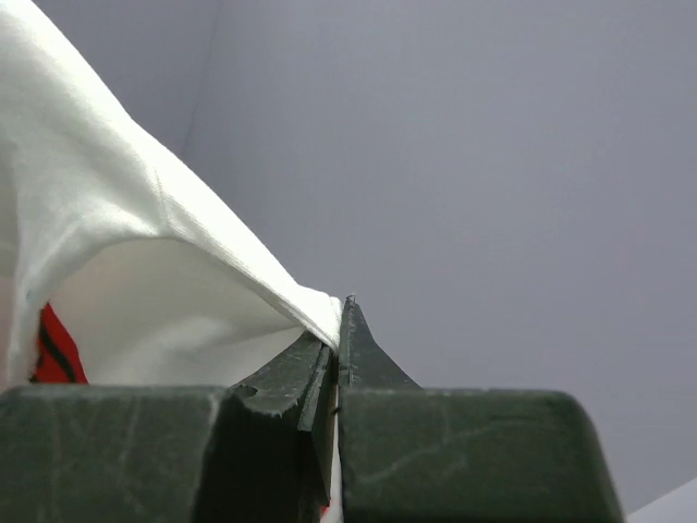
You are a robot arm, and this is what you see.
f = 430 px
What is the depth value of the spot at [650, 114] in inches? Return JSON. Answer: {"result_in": 21.6}
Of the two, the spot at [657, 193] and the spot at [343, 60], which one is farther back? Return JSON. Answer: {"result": "spot at [343, 60]"}
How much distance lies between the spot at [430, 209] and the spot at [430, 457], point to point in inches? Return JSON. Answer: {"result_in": 29.2}
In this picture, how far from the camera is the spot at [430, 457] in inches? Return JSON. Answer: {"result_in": 1.2}
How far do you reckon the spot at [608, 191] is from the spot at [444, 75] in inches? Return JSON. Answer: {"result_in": 12.0}
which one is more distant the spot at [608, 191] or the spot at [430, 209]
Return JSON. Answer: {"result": "spot at [430, 209]"}
